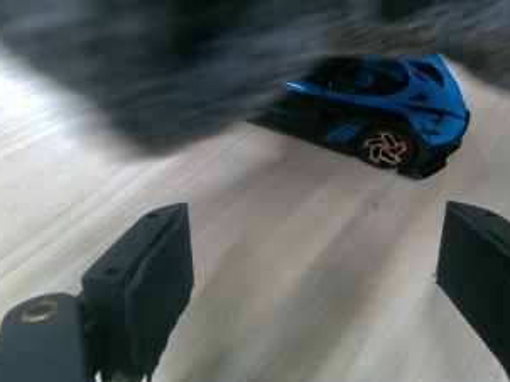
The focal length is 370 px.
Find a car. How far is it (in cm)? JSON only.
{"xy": [379, 107], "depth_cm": 14.2}
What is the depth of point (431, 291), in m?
0.129
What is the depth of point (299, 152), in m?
0.157
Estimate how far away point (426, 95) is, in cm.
14.6
